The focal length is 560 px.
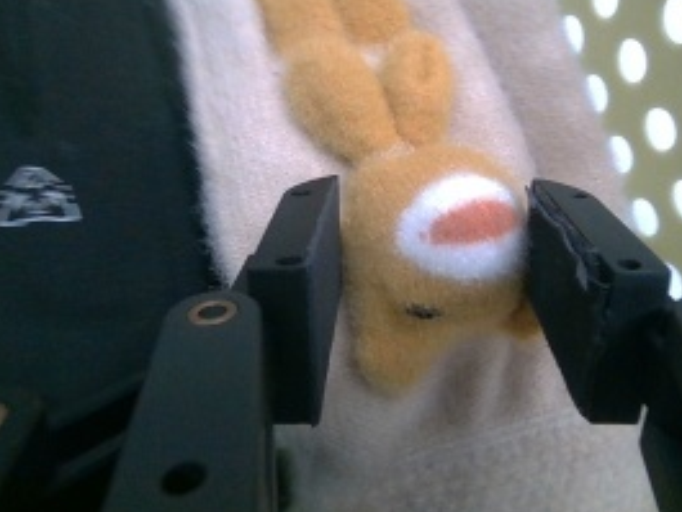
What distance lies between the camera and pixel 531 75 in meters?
0.134

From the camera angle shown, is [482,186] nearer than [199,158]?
Yes

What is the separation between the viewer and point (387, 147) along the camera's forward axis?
0.403 ft

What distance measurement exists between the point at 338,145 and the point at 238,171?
0.88 inches

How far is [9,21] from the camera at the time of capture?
13.6 centimetres

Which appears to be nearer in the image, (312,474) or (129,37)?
(312,474)

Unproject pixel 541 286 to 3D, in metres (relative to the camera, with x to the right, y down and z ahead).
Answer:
(0.036, 0.006, 0.098)

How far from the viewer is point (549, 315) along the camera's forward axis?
9.4 cm

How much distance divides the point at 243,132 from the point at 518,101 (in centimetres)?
6.8

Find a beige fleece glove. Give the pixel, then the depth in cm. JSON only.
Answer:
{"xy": [227, 111], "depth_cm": 12.6}

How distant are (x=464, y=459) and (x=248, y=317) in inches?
2.18

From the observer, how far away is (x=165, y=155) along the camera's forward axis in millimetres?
137

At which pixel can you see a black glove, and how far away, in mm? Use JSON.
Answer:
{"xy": [11, 124], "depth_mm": 130}

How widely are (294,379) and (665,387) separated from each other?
0.052 m

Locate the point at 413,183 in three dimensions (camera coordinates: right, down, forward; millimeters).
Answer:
(14, -14, 110)

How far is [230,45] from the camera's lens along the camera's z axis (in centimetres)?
13.2

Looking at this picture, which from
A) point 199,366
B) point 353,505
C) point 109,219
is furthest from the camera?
point 109,219

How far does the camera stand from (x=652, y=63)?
0.333 feet

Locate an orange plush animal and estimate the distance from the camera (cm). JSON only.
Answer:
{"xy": [369, 86], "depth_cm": 12.8}

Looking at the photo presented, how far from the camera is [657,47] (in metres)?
0.099
